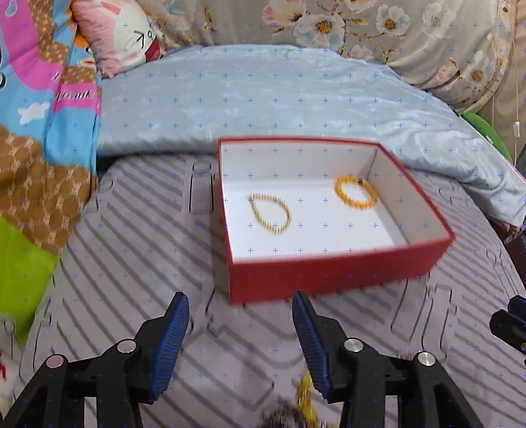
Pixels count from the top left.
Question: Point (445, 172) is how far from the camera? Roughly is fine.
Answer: Approximately 17 inches

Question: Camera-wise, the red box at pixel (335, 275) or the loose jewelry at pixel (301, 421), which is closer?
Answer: The loose jewelry

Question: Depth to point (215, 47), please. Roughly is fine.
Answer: Approximately 34 inches

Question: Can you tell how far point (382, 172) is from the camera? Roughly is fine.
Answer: Approximately 13 inches

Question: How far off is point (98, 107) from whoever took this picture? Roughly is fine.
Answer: Approximately 16 inches

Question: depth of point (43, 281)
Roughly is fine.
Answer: Approximately 8 inches

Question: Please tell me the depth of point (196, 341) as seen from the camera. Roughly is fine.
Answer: Approximately 7 inches

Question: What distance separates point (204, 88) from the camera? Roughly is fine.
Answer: Approximately 20 inches

